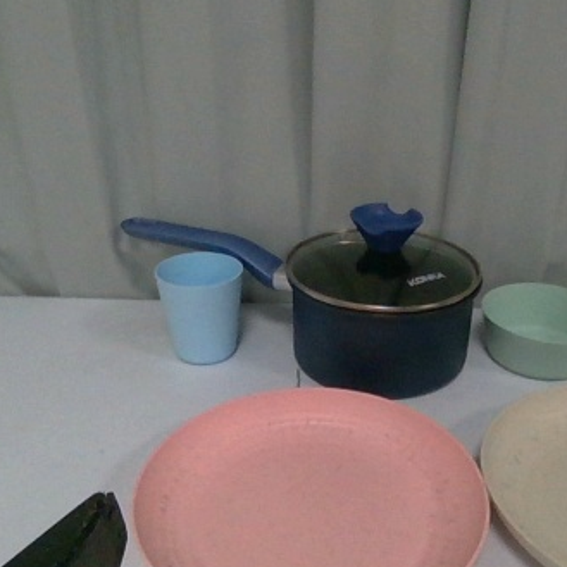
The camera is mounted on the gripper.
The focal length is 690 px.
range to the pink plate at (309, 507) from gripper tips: 380 millimeters
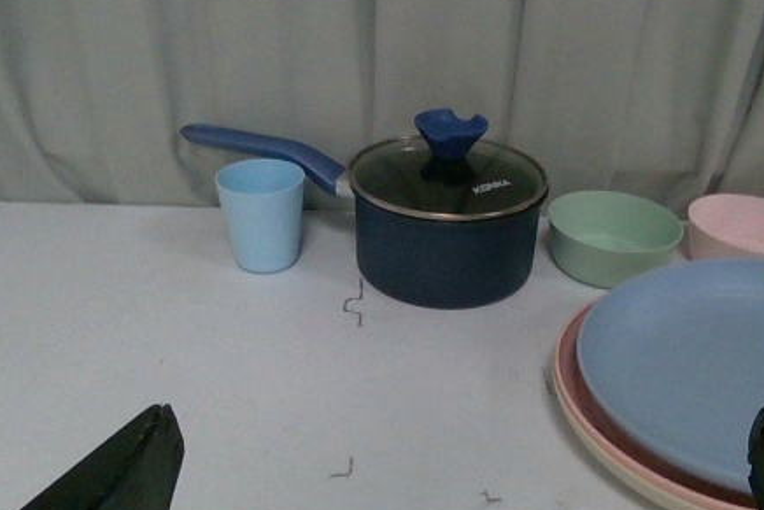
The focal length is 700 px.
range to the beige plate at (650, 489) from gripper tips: 335 millimeters
